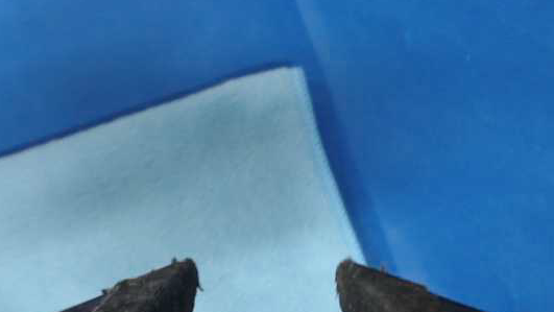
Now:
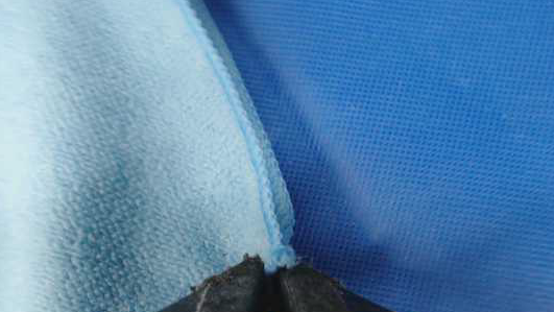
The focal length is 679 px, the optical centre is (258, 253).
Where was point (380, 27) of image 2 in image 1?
[478, 305]
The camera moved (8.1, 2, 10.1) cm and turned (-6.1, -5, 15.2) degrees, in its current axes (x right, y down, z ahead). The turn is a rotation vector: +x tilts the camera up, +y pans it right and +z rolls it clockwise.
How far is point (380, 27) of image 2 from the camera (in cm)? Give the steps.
Match in image 1: (478, 305)
Lens distortion: small
With the camera's turn undone = (478, 305) rotated by (6.1, 5, -15.2) degrees = (542, 164)
Shift in x = 542 − 380 = 162 px
Pixels from centre = 542 − 258 = 284 px
Depth = (focal length × move right − pixels from centre × move ahead) ÷ shift = (679 × 8.1 − 284 × 10.1) ÷ 162 = (5499.9 − 2868.4) ÷ 162 = 2631.5 ÷ 162 = 16.2 cm
